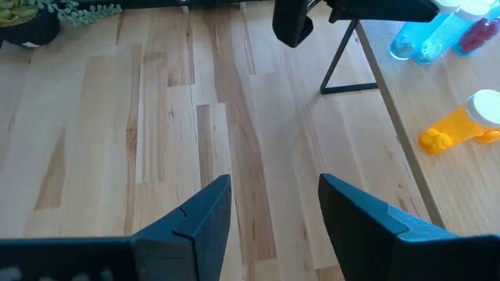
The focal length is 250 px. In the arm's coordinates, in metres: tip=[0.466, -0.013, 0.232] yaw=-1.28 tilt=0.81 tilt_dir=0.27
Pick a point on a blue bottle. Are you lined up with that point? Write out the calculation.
Blue bottle: pixel (416, 31)
Spot straight below the gripper: (258, 235)
Error right in the picture ≈ 0.143 m
Error up in the picture ≈ 0.165 m
Picture right, in the arm's axes = (cos(yaw), sin(yaw)) = (cos(-1.28), sin(-1.28)) = (0.287, -0.958)
Picture up, in the arm's axes = (-sin(yaw), cos(yaw)) = (0.958, 0.287)
Move = error right × picture right + error up × picture up = 0.143 × (0.287, -0.958) + 0.165 × (0.958, 0.287) = (0.199, -0.090) m
Goal = tip + move = (0.466, -0.013) + (0.199, -0.090) = (0.665, -0.103) m
Distance to move = √(0.199² + (-0.090)²) = 0.218 m
Lined up (within 0.02 m)? 0.218 ≥ 0.02, so no
